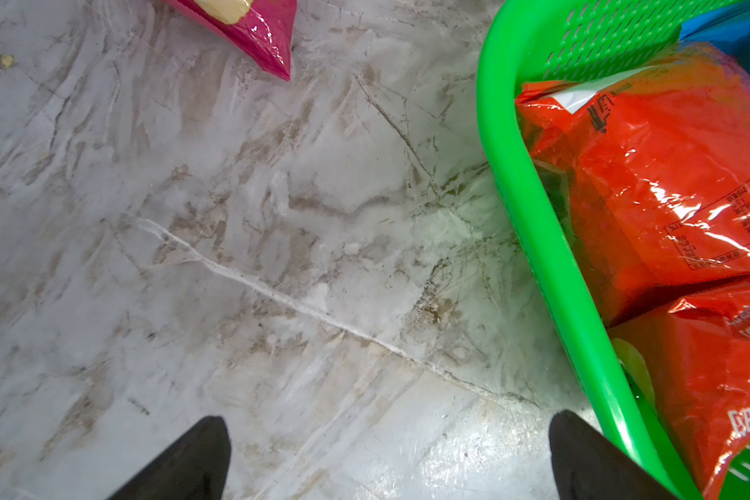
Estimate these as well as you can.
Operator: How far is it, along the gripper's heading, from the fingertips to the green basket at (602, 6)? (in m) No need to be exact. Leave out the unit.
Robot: 0.13
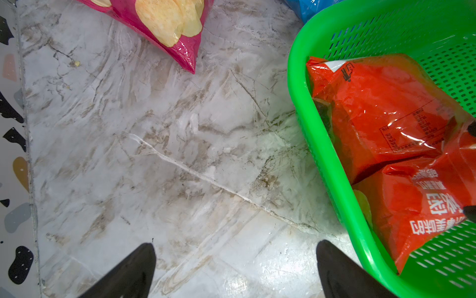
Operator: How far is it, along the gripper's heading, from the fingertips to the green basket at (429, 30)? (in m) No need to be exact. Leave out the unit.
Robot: 0.19
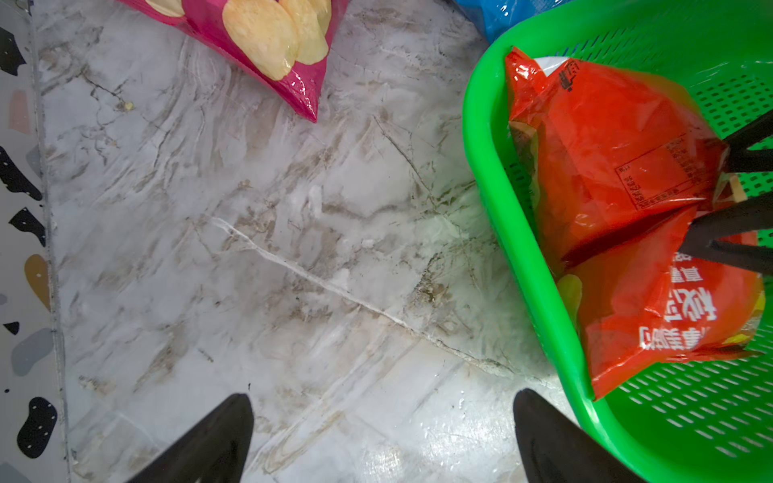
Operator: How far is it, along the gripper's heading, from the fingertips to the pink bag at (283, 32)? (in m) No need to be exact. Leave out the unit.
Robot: 0.19
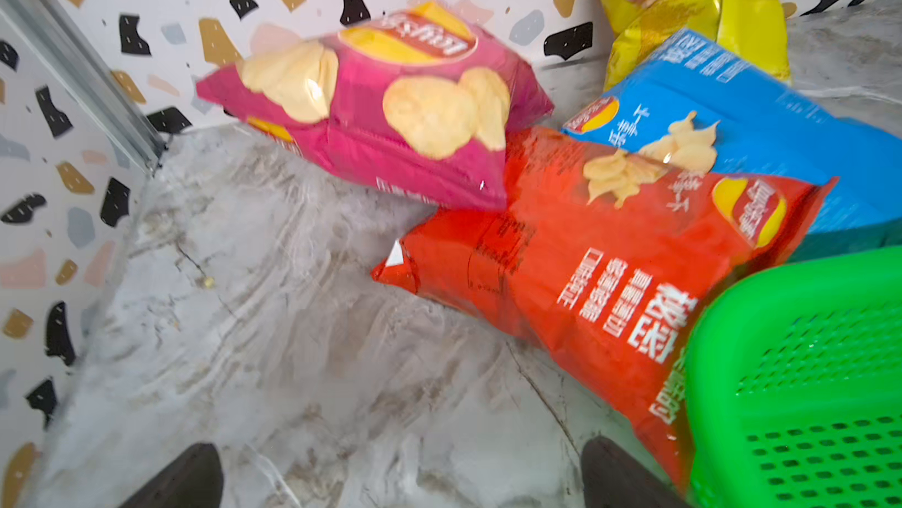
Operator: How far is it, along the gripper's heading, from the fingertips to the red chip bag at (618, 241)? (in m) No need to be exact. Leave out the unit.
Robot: 0.11
